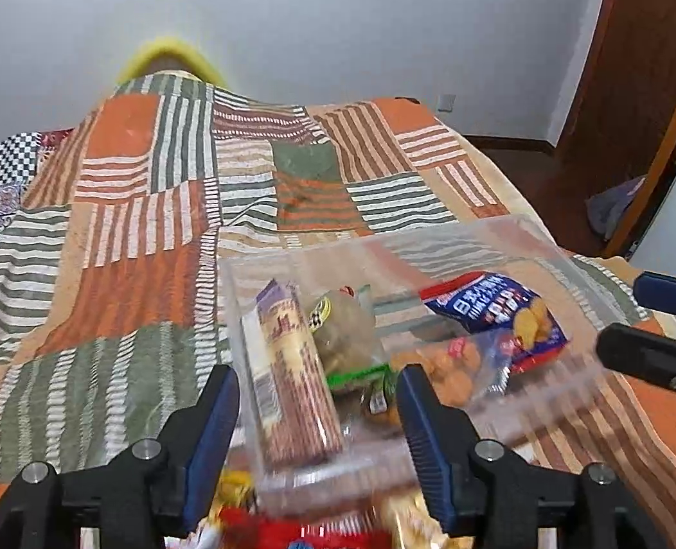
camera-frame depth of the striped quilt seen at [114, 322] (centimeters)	30.6
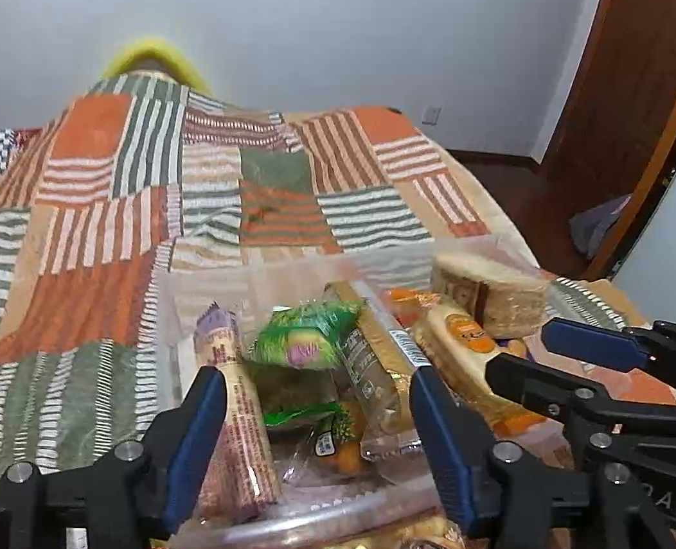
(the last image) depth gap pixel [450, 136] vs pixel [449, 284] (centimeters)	165.6
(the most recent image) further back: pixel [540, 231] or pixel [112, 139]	pixel [540, 231]
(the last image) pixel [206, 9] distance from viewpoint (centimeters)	111.5
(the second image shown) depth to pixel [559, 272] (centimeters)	147.6
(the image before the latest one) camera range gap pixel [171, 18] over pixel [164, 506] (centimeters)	104.2
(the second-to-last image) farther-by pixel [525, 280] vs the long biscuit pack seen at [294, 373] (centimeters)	14.8
